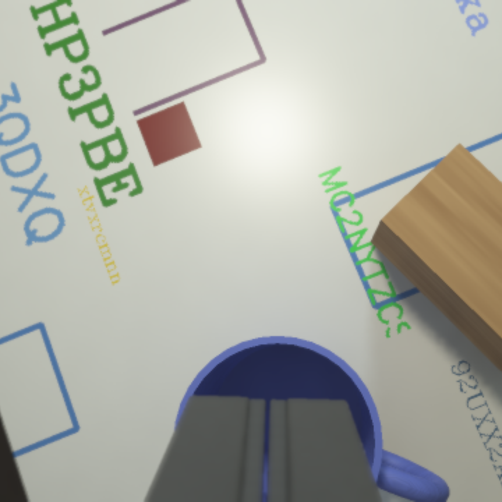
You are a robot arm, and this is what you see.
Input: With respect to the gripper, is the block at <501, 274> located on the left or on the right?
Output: right
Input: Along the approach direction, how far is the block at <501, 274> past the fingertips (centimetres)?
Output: 20.2 centimetres
